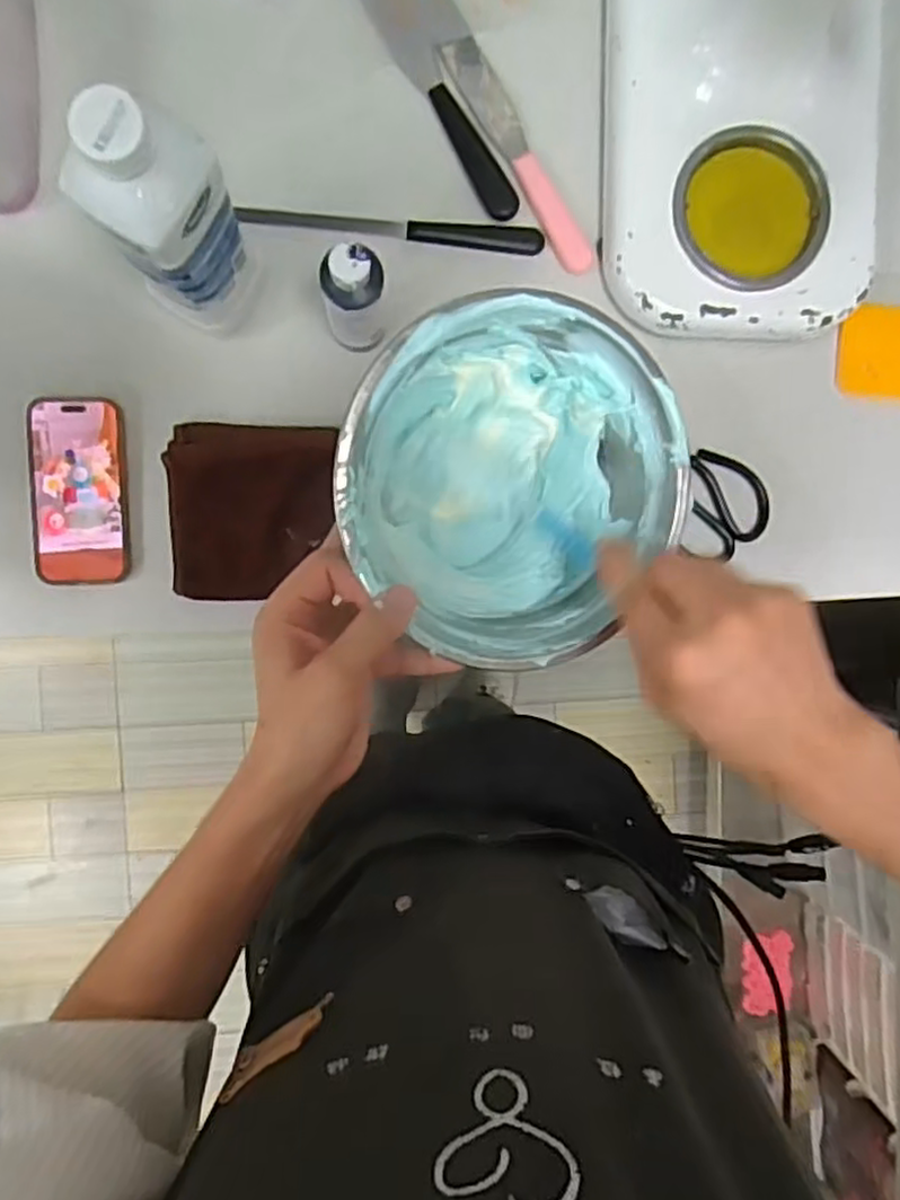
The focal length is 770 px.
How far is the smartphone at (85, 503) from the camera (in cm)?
63.3
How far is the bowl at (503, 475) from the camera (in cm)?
42.4
